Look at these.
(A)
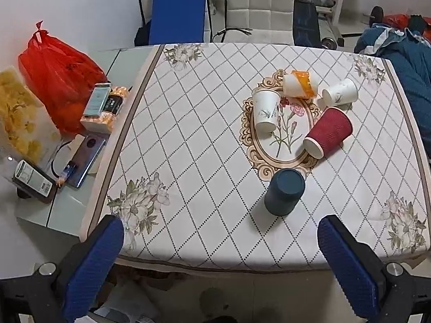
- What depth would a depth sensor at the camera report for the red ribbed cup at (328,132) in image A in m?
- 0.511 m
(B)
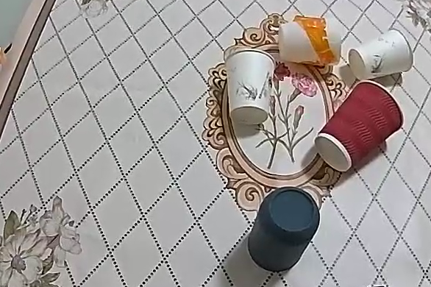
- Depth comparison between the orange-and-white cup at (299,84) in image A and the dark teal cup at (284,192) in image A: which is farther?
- the orange-and-white cup
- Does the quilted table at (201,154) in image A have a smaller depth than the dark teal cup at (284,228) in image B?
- no
